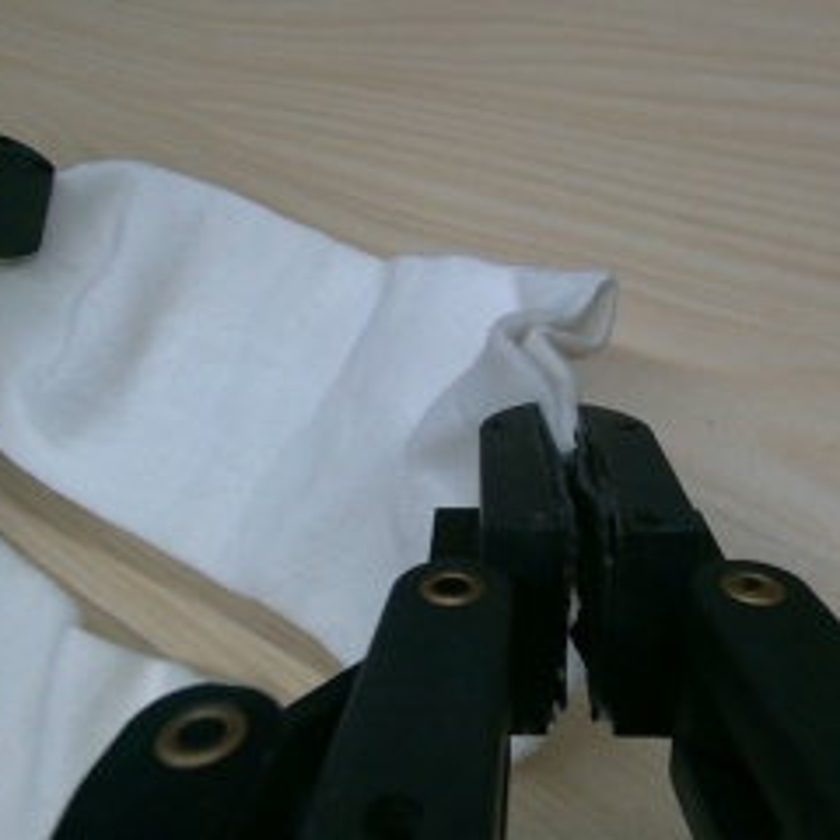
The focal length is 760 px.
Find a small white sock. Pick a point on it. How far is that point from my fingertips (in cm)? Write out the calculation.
Where the fingertips would meet: at (552, 463), depth ~ 11.2 cm
Small white sock: at (239, 376), depth ~ 18.8 cm
Forward = object depth - fingertip depth = 18.8 - 11.2 = 7.6 cm
Right of the fingertips ~ -7.1 cm
Down from the fingertips ~ -1.7 cm
Straight-line distance = sqrt(forward**2 + right**2 + down**2) = sqrt(7.6**2 + (-7.1)**2 + (-1.7)**2) = 10.5 cm
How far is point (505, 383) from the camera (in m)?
0.12
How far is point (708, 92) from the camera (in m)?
0.23
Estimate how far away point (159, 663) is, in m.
0.15
